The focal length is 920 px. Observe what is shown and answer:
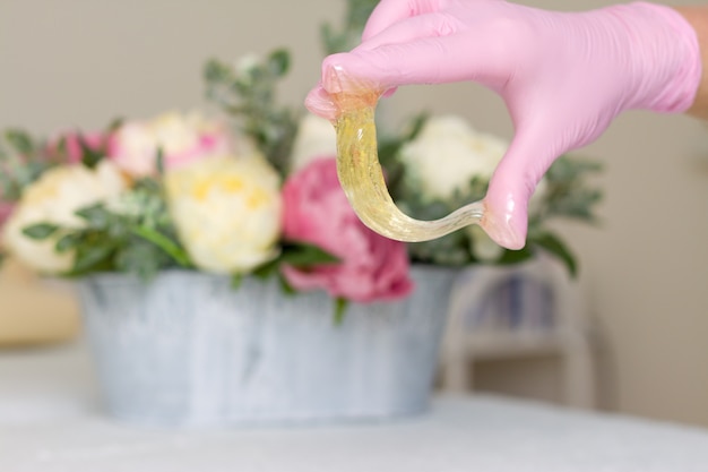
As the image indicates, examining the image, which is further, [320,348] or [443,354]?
[443,354]

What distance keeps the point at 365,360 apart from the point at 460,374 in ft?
5.99

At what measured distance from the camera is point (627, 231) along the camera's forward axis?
8.23 feet

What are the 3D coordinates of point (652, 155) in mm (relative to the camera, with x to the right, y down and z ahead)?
(772, -208, 2381)

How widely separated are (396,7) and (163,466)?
1.09ft

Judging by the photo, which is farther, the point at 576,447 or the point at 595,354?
the point at 595,354

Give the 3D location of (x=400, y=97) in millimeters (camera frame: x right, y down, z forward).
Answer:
(166, -487, 3242)

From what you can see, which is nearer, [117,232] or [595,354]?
[117,232]

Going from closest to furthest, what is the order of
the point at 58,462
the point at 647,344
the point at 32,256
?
the point at 58,462 → the point at 32,256 → the point at 647,344

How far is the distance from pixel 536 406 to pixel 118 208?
0.42 metres

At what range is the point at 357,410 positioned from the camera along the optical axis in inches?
30.5

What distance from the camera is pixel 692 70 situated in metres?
0.51

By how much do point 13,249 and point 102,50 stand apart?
1.90 metres

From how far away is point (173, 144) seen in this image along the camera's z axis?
0.78 meters

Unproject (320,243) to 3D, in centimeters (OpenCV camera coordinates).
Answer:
(-2, 1, 68)

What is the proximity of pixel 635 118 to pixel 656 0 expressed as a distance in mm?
465

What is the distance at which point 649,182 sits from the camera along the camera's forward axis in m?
2.41

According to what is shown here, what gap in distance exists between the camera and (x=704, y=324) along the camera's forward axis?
2.23 meters

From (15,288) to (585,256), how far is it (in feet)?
5.30

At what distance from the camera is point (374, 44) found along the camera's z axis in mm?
403

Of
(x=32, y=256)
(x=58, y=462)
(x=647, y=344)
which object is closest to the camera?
(x=58, y=462)

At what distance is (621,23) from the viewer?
485 millimetres

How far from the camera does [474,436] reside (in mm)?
696
